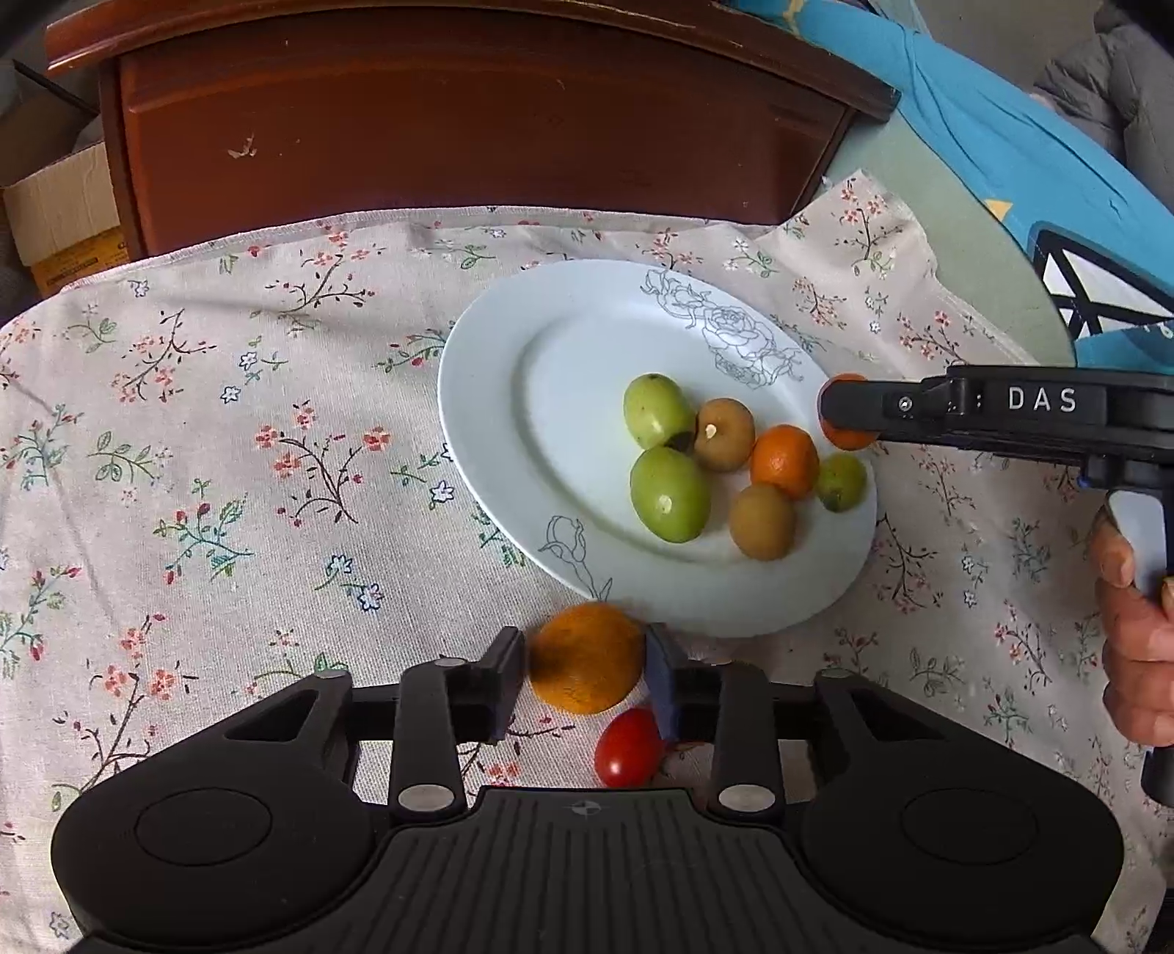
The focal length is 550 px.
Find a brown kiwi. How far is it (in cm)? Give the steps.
Pixel: (760, 511)
Edge pixels: (762, 483), (762, 560)
Apparent span = 560 - 483 = 77 px
Physical span ≈ 2.9 cm
Distance from the camera = focal length × physical span / apparent span = 550 × 2.9 / 77 = 20.7 cm
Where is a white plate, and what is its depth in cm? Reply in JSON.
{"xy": [540, 362], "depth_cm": 23.2}
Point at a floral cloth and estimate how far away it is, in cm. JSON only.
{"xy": [238, 505], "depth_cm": 16.8}
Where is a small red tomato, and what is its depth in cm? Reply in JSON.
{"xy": [629, 750], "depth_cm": 14.8}
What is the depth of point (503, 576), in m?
0.18
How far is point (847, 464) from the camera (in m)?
0.21
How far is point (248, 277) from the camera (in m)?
0.22
